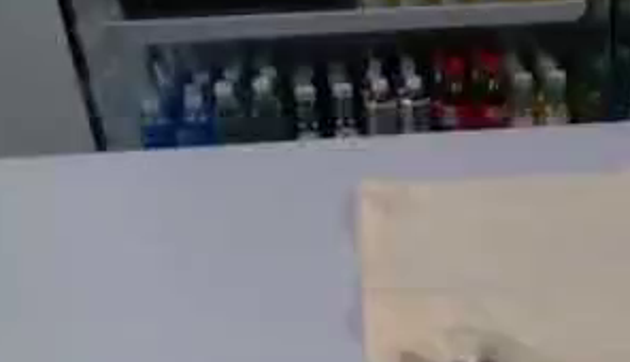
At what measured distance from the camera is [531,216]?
19.22 inches

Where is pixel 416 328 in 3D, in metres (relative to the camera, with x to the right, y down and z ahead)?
(0.058, 0.083, 0.390)

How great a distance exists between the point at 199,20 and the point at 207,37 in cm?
3.5

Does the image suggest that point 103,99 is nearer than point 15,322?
No

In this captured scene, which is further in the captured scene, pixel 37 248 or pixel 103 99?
pixel 103 99

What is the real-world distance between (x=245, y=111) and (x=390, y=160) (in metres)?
0.861

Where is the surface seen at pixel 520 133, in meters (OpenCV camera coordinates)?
(0.185, -0.043, 0.613)

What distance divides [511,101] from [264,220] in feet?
3.287

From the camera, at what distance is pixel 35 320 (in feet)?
1.441

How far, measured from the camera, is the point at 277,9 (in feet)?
4.351

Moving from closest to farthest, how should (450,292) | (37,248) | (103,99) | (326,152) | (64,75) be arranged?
1. (450,292)
2. (37,248)
3. (326,152)
4. (103,99)
5. (64,75)

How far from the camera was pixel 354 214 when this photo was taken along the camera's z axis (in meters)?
0.513

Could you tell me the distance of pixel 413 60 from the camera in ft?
4.936

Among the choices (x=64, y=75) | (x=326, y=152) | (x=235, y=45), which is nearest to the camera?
(x=326, y=152)

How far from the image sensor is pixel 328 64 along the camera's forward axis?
1.549 m

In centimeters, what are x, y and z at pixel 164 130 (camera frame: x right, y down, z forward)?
(-28.1, -9.5, 142.7)

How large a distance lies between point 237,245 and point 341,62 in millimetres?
1102

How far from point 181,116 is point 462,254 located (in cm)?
106.1

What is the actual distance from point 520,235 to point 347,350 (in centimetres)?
15.9

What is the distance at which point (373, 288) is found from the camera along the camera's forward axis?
1.405 feet

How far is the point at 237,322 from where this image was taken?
415mm

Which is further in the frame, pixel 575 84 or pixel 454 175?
pixel 575 84

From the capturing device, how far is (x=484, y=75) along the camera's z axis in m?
1.377
